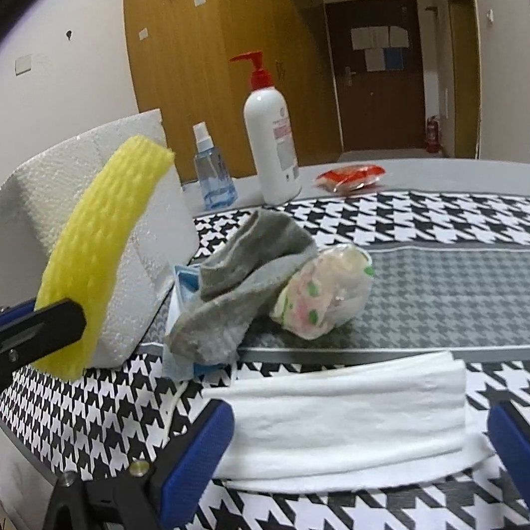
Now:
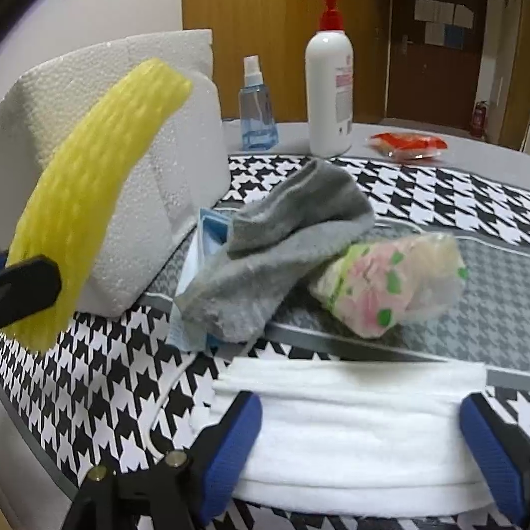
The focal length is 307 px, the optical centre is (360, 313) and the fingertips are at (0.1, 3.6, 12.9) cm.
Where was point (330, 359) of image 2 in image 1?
[294, 367]
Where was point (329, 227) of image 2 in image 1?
[277, 262]
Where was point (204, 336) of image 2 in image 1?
[191, 365]
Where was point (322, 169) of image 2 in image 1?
[263, 216]
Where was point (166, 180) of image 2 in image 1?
[143, 248]
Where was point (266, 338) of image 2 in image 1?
[241, 360]
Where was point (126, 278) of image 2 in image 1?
[122, 332]
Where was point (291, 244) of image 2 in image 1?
[249, 281]
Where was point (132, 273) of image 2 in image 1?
[127, 327]
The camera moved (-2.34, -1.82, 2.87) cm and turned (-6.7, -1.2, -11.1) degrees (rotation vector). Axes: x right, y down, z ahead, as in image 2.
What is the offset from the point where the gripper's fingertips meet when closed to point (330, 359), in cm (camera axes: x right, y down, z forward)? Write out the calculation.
Same point in image 1: (294, 367)
Lens distortion: small
Corrected for the turn = (294, 367) rotated by (6.7, 1.2, 11.1) degrees = (296, 318)
Disparity in y = 318 − 359 = -41 px
Pixels from centre = 318 − 313 = 5 px
Depth = (focal length × move down − pixels from centre × move ahead) ÷ disparity = (307 × (-1.82) − 5 × 2.87) ÷ (-41) = (-558.74 − 14.35) ÷ (-41) = -573.09 ÷ (-41) = 14.0 cm
Right of the camera = (x − centre x) × depth ÷ focal length = (330 − 360) × 14.0 ÷ 307 = -1.4 cm
Down from the camera = (y − centre y) × depth ÷ focal length = (359 − 313) × 14.0 ÷ 307 = 2.1 cm
Offset = (right, down, depth) − fingertips = (-1.4, 2.1, 14.0) − (0.1, 3.6, 12.9) = (-1.5, -1.5, 1.1) cm
If I closed now, would that point be between the fingertips? maybe
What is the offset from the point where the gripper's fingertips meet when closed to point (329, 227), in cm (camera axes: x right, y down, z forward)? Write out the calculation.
Same point in image 1: (277, 262)
Lens distortion: too large to triangulate
Estimated depth ≈ 15.6 cm
Right of the camera ≈ -1.6 cm
Down from the camera ≈ -4.6 cm
Offset = (right, down, depth) − fingertips = (-1.6, -4.6, 15.6) − (0.1, 3.6, 12.9) = (-1.7, -8.2, 2.7) cm
If I closed now, would that point be between the fingertips? no
